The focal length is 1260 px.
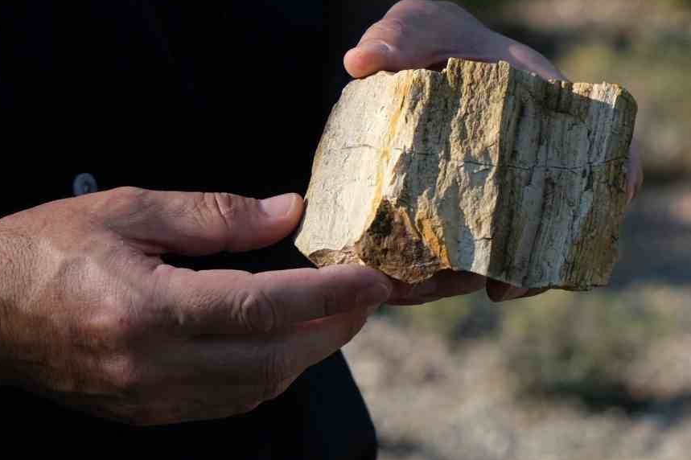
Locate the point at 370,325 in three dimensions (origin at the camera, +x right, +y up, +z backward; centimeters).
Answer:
(9, -35, -467)

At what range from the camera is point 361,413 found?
148 cm

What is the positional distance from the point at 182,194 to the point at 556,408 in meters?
3.14

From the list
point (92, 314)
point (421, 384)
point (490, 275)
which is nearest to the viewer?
point (92, 314)

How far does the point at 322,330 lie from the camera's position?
1.10m

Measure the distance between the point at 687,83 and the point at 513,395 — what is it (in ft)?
9.76

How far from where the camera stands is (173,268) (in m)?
1.03

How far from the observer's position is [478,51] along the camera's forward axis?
1379 mm

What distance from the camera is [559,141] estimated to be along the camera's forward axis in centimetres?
132

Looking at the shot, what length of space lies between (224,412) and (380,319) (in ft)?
11.9

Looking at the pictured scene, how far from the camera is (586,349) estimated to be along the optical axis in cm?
415

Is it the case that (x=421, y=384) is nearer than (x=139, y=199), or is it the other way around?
(x=139, y=199)

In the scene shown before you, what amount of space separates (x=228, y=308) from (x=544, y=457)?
2950 millimetres

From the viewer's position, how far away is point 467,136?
128 centimetres

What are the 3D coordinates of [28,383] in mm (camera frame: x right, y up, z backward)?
(-273, -132, -1113)

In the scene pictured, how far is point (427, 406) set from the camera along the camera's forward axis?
4.09 meters

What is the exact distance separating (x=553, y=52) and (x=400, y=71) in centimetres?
657

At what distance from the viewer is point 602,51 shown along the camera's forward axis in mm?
6957

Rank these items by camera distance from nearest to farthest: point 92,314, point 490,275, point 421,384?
1. point 92,314
2. point 490,275
3. point 421,384

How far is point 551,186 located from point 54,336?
545 mm

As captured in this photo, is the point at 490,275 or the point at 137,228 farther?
the point at 490,275

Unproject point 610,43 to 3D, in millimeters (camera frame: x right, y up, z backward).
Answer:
(1692, 1187, -7897)
